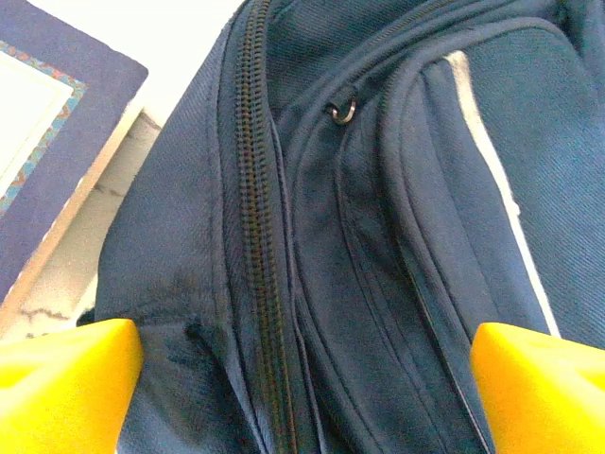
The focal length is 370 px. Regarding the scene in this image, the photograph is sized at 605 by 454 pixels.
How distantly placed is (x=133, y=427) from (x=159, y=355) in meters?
0.019

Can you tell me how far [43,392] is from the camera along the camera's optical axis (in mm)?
63

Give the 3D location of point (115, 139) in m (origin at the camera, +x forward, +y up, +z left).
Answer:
(0.100, 0.023, 0.050)

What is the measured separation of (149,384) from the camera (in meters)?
0.094

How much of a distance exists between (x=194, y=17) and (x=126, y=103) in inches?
2.05

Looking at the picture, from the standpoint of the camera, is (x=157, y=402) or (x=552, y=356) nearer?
(x=552, y=356)

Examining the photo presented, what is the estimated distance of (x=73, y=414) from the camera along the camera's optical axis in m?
0.071

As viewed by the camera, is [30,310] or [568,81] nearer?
[30,310]

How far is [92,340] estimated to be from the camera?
7.8cm

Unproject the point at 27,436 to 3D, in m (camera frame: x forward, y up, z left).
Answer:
(0.061, -0.035, 0.045)

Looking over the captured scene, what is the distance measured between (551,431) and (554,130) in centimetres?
13.1

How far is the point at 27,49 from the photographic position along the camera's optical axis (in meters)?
0.091

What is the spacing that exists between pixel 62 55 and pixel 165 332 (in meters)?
0.076

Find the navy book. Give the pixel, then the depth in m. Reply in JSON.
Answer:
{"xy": [89, 95], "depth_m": 0.096}

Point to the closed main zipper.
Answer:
(255, 218)

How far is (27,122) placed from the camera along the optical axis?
0.090m

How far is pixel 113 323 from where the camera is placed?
0.086 m

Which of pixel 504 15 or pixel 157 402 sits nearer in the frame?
pixel 157 402

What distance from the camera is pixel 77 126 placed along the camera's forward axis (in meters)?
0.094
